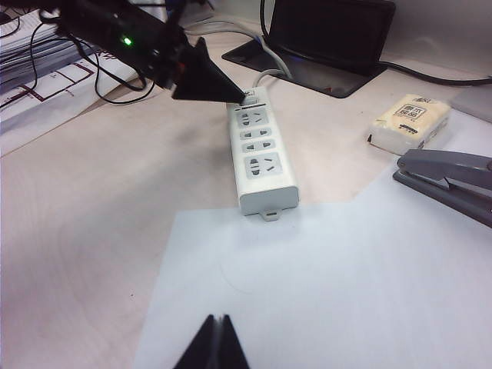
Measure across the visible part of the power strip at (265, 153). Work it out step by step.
Actual span ≈ 5.3 cm
Edge pixels: (234, 163), (284, 147)
Span in the image = √((284 − 234)² + (163 − 147)²) = 52 px
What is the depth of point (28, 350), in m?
0.27
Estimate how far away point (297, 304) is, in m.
0.27
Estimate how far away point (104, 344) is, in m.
0.26
